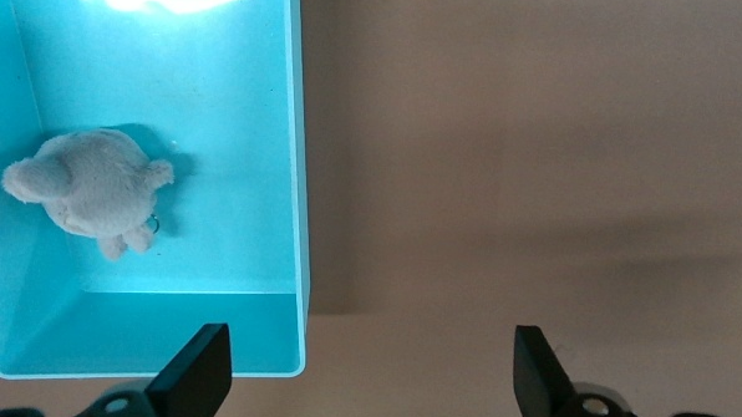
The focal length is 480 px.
### Does pushing the gripper 30 centimetres ahead make its fingertips overshoot the grey plush toy? Answer yes or no.
Yes.

### Does the straight-line distance between the gripper's fingertips and the blue container at (158, 35) exceed 75 centimetres? Answer yes or no.
No.

### Please indicate whether the grey plush toy is to the right or left of the gripper jaws in the image.
Left.

